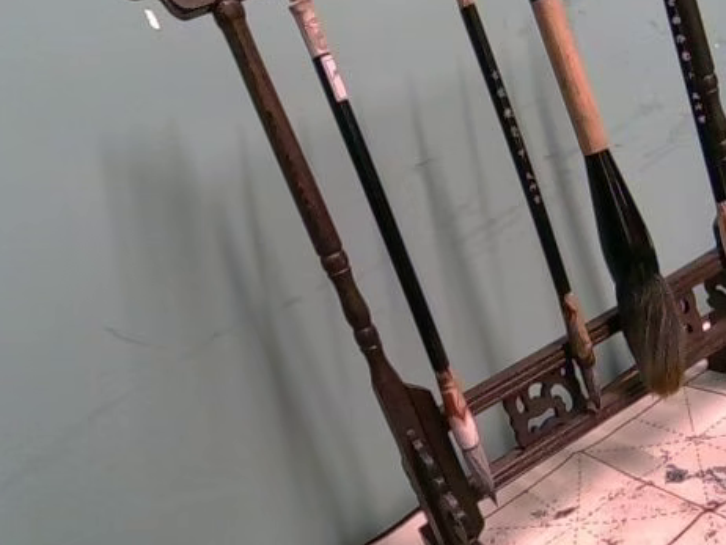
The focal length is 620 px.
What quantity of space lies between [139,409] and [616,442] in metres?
0.41

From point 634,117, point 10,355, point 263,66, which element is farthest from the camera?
point 634,117

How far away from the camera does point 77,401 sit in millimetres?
454

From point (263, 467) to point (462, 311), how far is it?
219 mm

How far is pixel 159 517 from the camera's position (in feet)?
1.59

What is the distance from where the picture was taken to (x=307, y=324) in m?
0.51

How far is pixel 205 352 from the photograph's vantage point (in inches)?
19.11

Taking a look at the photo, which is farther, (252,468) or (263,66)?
(252,468)

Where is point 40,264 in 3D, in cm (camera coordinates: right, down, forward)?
(-23.0, -0.5, 43.6)

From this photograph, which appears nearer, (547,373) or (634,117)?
(547,373)

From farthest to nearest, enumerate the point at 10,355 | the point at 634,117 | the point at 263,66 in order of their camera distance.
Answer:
the point at 634,117
the point at 10,355
the point at 263,66

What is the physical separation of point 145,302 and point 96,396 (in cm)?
7.9

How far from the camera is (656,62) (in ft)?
1.97

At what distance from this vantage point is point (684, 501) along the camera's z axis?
46.2cm

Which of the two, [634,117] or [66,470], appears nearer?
[66,470]

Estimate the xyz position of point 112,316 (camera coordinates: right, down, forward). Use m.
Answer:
(-0.187, 0.033, 0.457)

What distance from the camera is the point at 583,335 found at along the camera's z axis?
0.41 meters

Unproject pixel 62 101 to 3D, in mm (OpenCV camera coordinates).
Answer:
(-211, -120, 431)

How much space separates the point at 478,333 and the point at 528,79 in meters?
0.23

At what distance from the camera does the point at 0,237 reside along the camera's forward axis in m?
0.42

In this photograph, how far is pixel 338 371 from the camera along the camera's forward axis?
52.9cm

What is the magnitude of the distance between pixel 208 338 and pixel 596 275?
37.2cm

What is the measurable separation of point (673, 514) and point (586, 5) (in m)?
0.43
